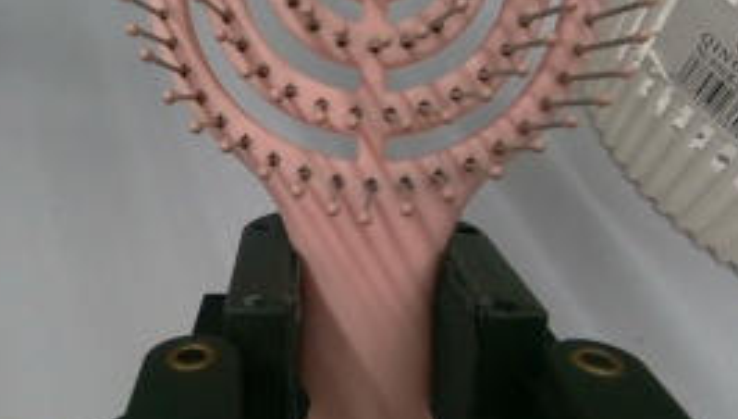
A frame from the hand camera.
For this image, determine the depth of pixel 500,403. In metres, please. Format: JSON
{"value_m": 0.074}
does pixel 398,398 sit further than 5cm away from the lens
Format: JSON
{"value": true}
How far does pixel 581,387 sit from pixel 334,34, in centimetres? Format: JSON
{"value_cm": 4.7}
